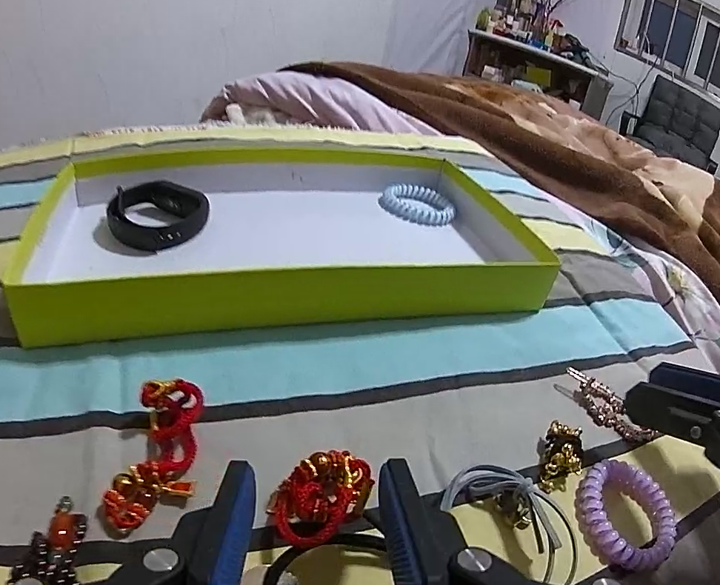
Q: Report the point-to-point distance between the dark beaded charm at pixel x=52, y=557 and the lime-green tray at pixel x=278, y=295. Give it in cm.
A: They're about 13.3 centimetres apart.
Q: Tell me how far it is between the red knotted ornament at pixel x=322, y=495 and the red knot charm at pixel x=172, y=413. Give it in cm.
A: Roughly 6.1 centimetres.
Q: Am I right that the lime-green tray at pixel x=278, y=295 is closer to the camera than the red knotted ornament at pixel x=322, y=495, or not? Return a boolean.
A: false
Q: Camera distance of the orange bead charm at pixel x=141, y=498? Give it in cm.
A: Looks like 12.0 centimetres.
Q: I'm wondering how far the surface at x=72, y=549 is from the orange bead charm at pixel x=141, y=498. Give it in cm.
A: Just about 3.1 centimetres.
Q: Estimate how far from the lens the red knot charm at pixel x=172, y=413 is. Give it in cm.
A: 14.7 centimetres.
